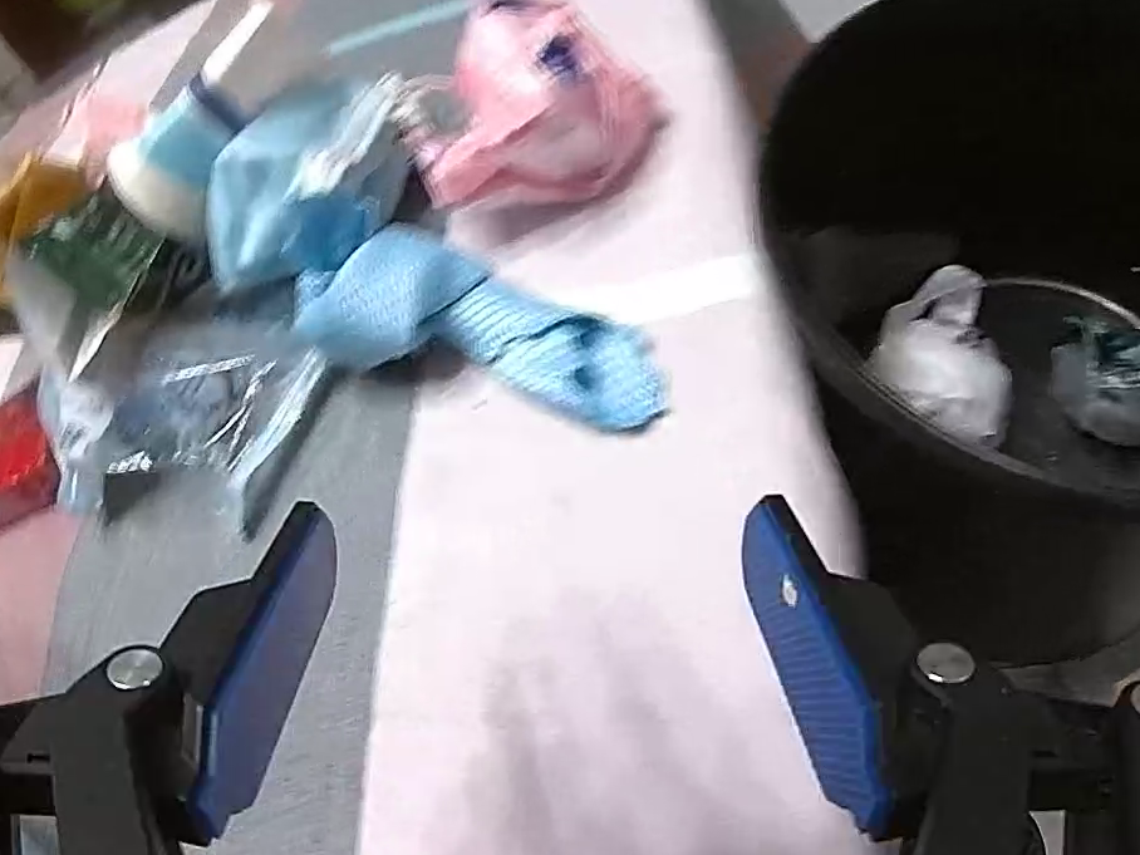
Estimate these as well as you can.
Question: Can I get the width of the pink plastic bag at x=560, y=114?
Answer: 0.066 m.

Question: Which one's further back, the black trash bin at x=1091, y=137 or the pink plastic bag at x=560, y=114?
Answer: The black trash bin.

